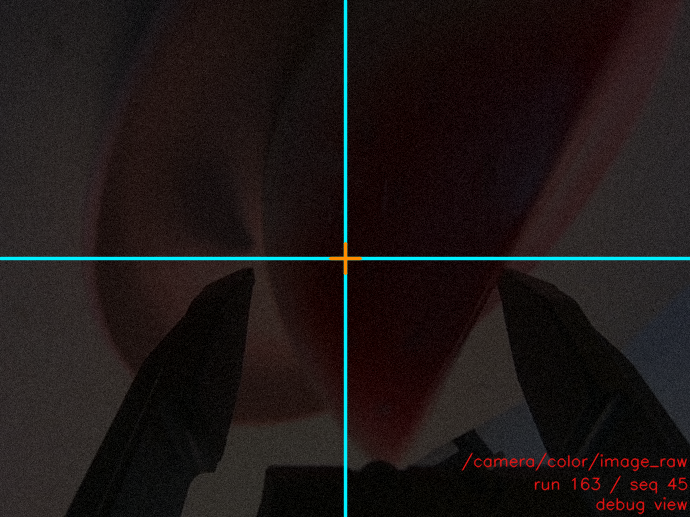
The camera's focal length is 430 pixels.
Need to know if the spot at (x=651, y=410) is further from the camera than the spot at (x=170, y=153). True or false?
false

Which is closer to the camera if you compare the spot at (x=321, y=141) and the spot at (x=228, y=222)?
the spot at (x=321, y=141)

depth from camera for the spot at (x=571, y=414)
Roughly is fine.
8cm

